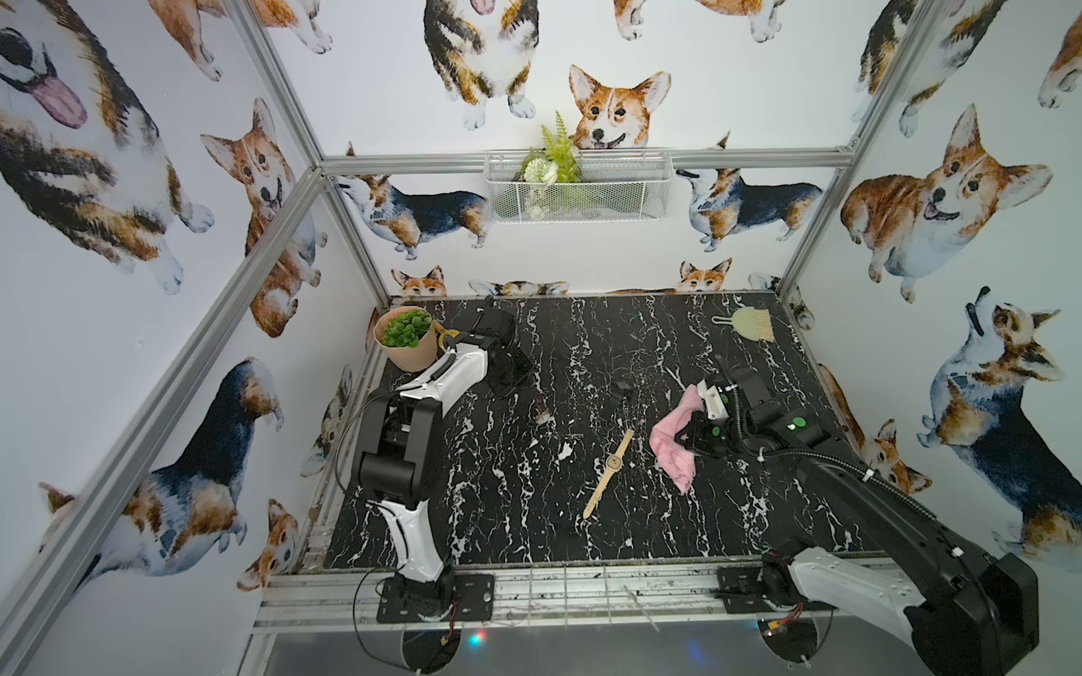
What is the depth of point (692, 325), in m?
1.175
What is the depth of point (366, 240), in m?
1.113
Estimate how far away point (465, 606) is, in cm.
74.5
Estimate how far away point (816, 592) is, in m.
0.610
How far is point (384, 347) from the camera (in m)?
0.981
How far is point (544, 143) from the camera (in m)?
0.812
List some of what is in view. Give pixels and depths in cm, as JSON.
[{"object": "terracotta pot green plant", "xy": [407, 334], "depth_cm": 96.8}, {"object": "green fern white flower", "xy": [557, 163], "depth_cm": 83.4}]
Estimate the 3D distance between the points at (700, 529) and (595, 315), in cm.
60.2
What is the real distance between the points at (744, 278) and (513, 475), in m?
0.870
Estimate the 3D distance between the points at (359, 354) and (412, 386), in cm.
71.6
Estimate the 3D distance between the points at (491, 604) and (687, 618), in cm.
34.5
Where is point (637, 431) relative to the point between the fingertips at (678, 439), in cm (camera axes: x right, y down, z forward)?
-5.2, 2.3, 16.3
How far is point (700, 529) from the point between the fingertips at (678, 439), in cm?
19.5
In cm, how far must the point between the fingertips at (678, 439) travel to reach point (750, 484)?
22.3
